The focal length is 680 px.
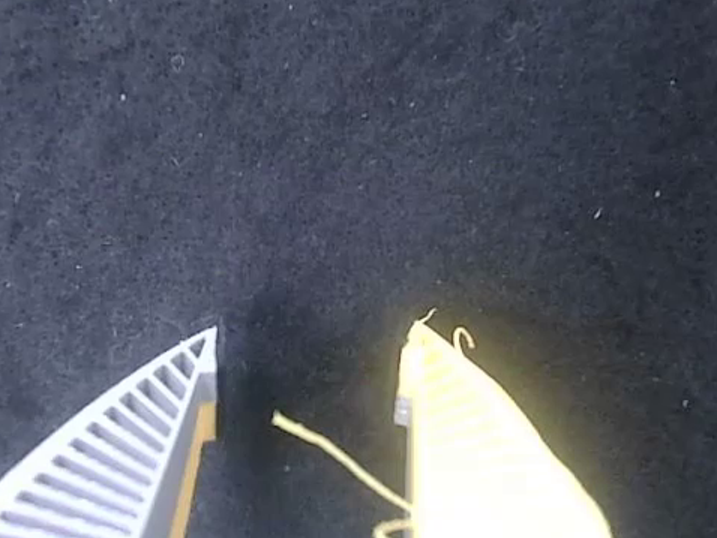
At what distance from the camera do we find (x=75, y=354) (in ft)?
0.452

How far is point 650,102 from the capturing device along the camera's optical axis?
0.149 meters

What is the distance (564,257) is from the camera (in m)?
0.147

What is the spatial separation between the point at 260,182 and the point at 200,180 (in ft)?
0.041

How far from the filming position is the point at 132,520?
80 mm

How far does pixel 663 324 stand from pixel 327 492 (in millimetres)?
77

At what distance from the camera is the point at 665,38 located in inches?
5.87

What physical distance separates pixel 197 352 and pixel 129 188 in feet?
0.141

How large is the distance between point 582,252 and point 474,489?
73mm

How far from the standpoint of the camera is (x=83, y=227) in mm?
138

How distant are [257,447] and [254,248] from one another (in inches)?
1.62

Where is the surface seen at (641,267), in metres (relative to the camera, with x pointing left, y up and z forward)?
(-0.058, 0.000, 0.148)

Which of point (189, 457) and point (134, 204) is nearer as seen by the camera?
point (189, 457)

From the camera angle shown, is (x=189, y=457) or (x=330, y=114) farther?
(x=330, y=114)

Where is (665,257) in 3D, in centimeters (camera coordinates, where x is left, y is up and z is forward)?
(-6.3, 0.3, 14.8)

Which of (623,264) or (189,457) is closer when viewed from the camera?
(189,457)

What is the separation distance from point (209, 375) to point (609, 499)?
88 mm

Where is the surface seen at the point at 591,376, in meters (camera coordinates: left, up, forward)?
(-0.047, -0.022, 0.147)

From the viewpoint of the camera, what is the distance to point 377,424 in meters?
0.143

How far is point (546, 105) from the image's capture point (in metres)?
0.147

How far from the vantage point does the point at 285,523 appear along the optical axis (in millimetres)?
141
